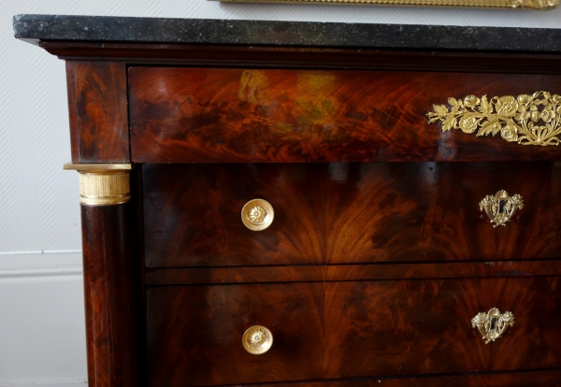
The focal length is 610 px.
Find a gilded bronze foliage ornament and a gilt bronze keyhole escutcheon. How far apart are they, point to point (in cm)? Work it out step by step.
Gilded bronze foliage ornament: at (493, 323), depth ≈ 89.5 cm
Gilt bronze keyhole escutcheon: at (501, 207), depth ≈ 87.5 cm
Gap across the image ≈ 17.1 cm
Depth gap = 89.5 − 87.5 = 2.0 cm
Distance = √(gap across the image² + depth gap²) = √(17.1² + 2.0²) = 17.2 cm
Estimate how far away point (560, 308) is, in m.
0.903
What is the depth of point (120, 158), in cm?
74.4
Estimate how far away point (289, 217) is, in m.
0.848
